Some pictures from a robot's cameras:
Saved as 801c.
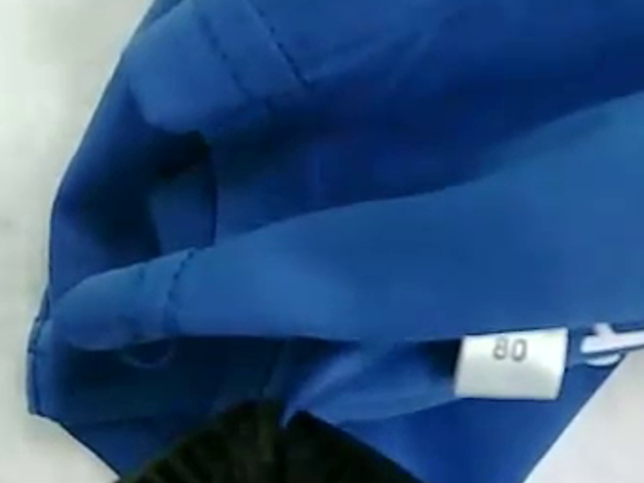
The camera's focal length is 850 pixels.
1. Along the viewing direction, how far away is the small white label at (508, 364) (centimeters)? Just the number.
13.0
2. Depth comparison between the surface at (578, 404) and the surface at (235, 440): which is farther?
surface at (578, 404)
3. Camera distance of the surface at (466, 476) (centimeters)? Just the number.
15.5
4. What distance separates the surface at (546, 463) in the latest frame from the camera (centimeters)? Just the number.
16.3
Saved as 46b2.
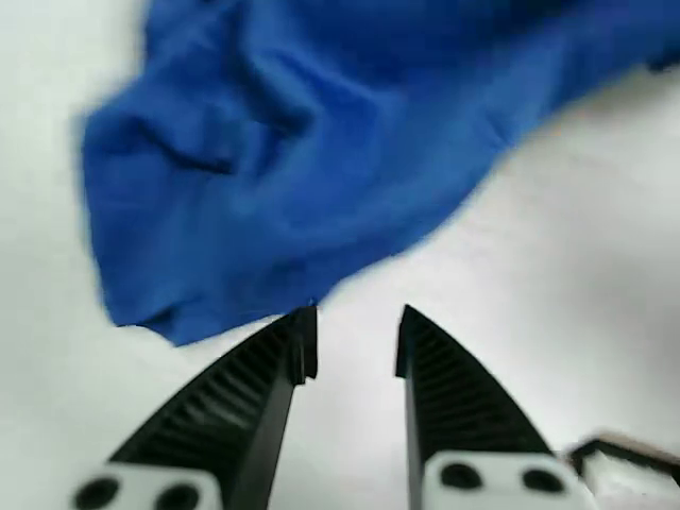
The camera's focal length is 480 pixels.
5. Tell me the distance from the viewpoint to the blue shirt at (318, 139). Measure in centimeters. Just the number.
19.1
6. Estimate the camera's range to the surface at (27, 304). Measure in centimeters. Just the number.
22.7
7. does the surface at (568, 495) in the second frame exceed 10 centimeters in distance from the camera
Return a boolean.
false
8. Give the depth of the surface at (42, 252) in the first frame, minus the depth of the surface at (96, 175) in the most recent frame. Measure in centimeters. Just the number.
-3.3
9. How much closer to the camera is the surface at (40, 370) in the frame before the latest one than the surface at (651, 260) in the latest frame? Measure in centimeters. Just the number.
5.4
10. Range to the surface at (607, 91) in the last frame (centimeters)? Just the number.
18.6
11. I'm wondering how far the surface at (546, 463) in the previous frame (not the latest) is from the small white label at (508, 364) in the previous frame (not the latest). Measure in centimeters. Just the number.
4.3
